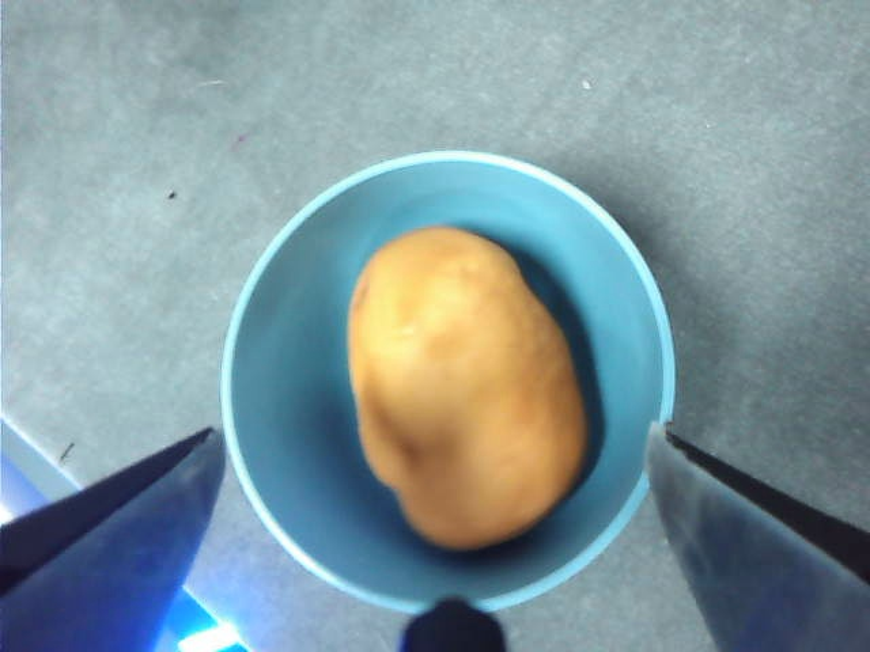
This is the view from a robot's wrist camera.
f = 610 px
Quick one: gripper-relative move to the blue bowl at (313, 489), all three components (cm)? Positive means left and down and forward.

(3.8, 3.6, 3.3)

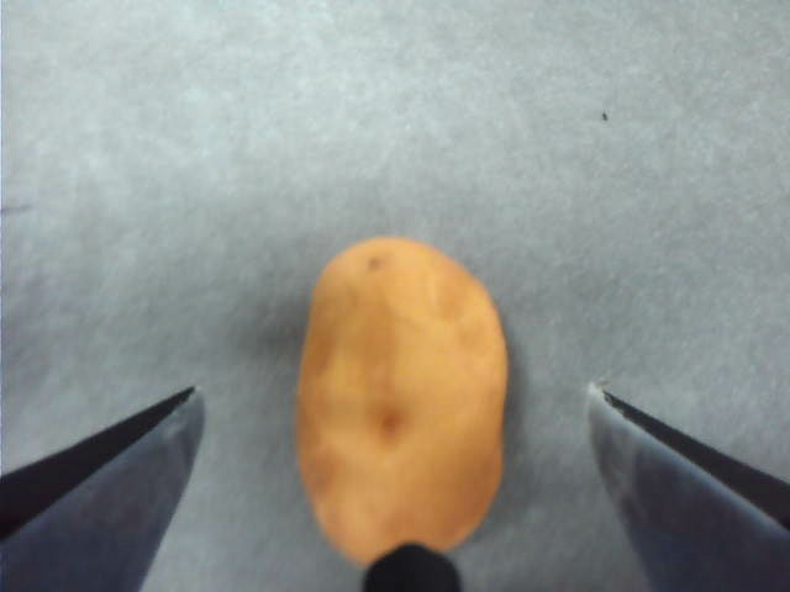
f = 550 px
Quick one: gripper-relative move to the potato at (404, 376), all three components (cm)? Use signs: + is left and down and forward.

(0.0, -0.4, 0.5)

